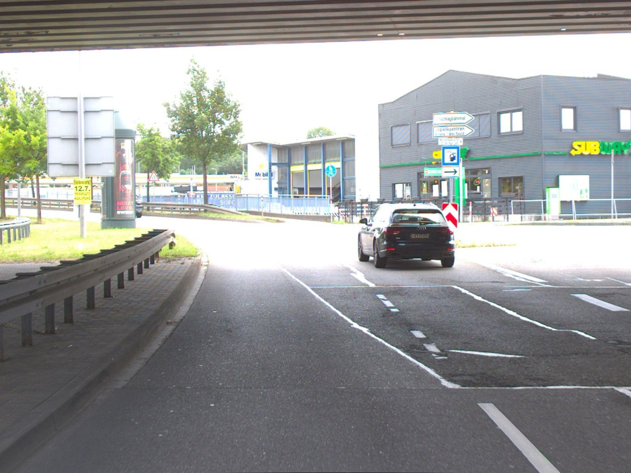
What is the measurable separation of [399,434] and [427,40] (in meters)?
21.3

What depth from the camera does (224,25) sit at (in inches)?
1061

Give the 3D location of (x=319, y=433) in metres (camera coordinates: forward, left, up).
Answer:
(9.31, -0.03, -1.35)

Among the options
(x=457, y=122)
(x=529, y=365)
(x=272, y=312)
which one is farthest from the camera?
(x=457, y=122)

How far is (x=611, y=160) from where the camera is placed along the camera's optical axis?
69.4m

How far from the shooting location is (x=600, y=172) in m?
69.2

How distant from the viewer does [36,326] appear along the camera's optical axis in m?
13.2

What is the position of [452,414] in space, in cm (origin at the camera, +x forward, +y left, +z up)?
(1016, -103, -133)

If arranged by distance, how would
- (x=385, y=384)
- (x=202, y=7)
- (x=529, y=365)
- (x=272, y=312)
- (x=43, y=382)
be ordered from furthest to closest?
(x=202, y=7)
(x=272, y=312)
(x=529, y=365)
(x=385, y=384)
(x=43, y=382)

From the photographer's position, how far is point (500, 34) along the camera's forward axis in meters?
29.1

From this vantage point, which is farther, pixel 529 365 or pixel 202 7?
pixel 202 7

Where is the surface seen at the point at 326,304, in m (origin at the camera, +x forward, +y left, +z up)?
(20.73, -0.17, -1.04)

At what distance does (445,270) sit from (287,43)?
20.0 feet

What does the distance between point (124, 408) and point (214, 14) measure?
1636cm

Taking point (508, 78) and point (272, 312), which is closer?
point (272, 312)

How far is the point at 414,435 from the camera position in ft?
30.5

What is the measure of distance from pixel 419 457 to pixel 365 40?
2197 cm

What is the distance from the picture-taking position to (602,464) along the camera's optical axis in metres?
8.32

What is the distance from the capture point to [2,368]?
11722mm

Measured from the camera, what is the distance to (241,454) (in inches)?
335

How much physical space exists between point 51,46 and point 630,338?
18.3 meters

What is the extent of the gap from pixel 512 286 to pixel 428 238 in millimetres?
4553

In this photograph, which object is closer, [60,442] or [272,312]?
[60,442]
